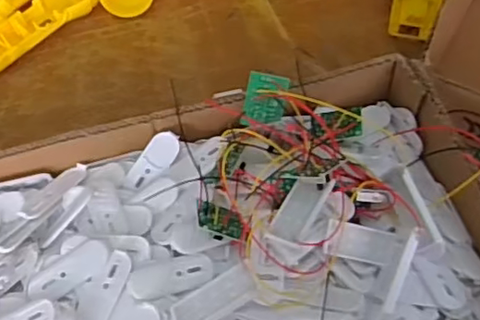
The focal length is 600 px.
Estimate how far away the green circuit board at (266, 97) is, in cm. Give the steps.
Endpoints: (271, 73), (262, 123)
Actual size ≈ 3.3 cm
Size in pixels = √((271 − 262)² + (123 − 73)²) = 51 px
Distance from the camera = focal length × actual size / size in pixels = 600 × 3.3 / 51 = 38.8 cm
